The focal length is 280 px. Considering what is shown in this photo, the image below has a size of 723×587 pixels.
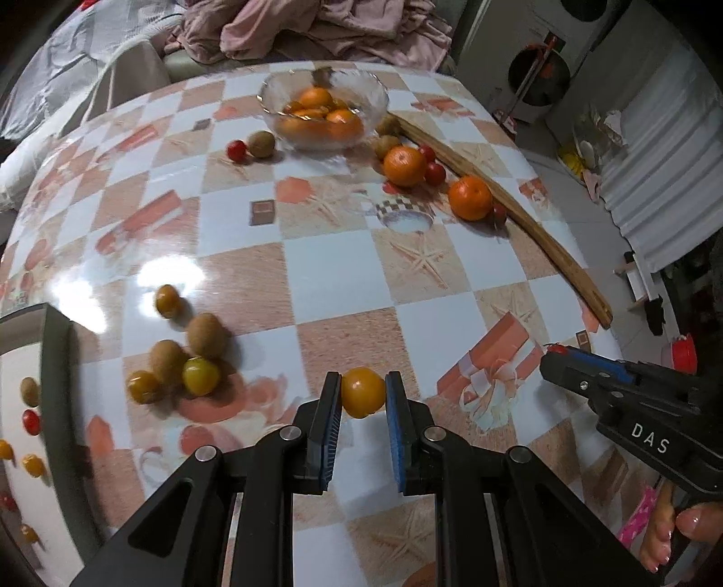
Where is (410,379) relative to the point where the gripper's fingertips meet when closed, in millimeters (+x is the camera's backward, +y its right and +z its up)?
(-40, 29, -10)

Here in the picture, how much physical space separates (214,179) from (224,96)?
0.18 m

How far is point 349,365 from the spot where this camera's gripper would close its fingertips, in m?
0.04

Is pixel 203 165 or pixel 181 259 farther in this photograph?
pixel 203 165

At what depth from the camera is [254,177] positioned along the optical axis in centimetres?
20.7

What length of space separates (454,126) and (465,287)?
0.784 ft

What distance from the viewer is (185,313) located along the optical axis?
0.522 feet

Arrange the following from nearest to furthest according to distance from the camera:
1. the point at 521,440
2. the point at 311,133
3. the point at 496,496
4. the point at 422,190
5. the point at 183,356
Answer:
1. the point at 496,496
2. the point at 183,356
3. the point at 521,440
4. the point at 311,133
5. the point at 422,190

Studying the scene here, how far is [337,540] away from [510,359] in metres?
0.17

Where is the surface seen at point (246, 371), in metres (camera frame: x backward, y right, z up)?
(-0.155, -0.071, -0.038)

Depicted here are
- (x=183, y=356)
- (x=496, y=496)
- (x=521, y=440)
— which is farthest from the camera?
(x=521, y=440)

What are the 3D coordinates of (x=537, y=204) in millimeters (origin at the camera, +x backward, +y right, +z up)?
(-261, 200, 120)

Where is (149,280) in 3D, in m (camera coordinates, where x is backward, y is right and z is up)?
(-0.160, -0.159, 0.021)

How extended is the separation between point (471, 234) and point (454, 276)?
5.1cm

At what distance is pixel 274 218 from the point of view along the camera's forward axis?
0.20 m

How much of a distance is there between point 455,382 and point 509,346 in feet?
0.18

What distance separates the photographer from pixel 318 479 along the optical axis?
62 millimetres

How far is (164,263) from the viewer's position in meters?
0.17

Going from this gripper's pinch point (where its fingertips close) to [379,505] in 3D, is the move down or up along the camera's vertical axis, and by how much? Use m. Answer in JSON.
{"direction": "down", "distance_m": 0.084}

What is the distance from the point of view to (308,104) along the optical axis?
223 mm

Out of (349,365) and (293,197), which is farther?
(293,197)

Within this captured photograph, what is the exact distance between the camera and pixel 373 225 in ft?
0.68

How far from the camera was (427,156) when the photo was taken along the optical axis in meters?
0.23

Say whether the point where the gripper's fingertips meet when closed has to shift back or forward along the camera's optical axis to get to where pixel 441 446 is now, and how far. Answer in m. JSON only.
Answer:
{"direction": "back", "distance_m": 0.062}

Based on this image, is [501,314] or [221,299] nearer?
[221,299]

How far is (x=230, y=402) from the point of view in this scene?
0.15 m

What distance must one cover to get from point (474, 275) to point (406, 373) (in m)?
0.10
